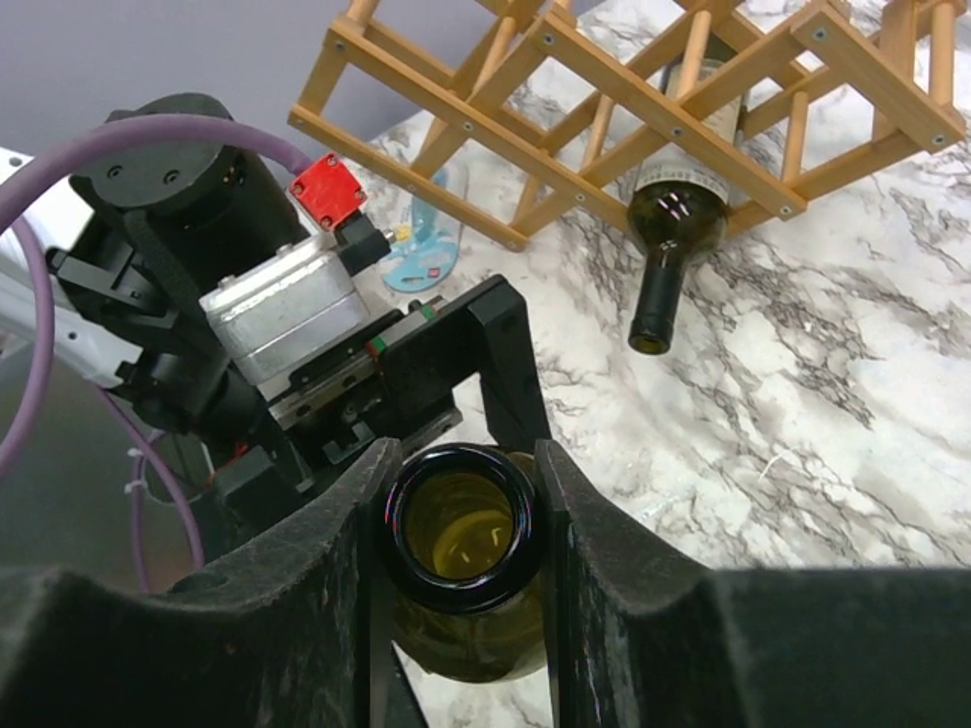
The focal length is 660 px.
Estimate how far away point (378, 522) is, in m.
0.11
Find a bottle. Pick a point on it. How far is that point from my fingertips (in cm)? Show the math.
Where the fingertips would meet: pixel (473, 452), depth ≈ 14.9 cm
Bottle: pixel (463, 539), depth ≈ 12.3 cm
Ahead = object depth - fingertip depth = 12.3 - 14.9 = -2.6 cm
Right of the fingertips ≈ -0.1 cm
Down from the fingertips ≈ 1.3 cm
Distance = √(ahead² + right² + down²) = √((-2.6)² + (-0.1)² + 1.3²) = 2.9 cm
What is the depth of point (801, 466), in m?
0.47
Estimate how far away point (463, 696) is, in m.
0.46
